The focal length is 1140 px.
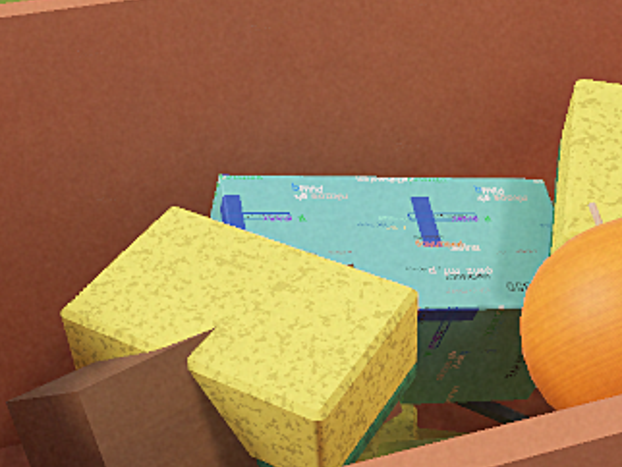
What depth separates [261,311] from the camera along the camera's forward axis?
336 mm

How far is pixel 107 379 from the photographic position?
30.3 cm

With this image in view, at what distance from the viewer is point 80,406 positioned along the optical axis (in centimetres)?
29.8

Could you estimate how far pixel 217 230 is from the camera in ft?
1.204

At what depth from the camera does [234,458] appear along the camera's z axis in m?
0.328

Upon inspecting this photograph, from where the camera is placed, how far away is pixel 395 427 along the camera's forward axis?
0.450m

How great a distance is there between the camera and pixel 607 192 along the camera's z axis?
1.344ft
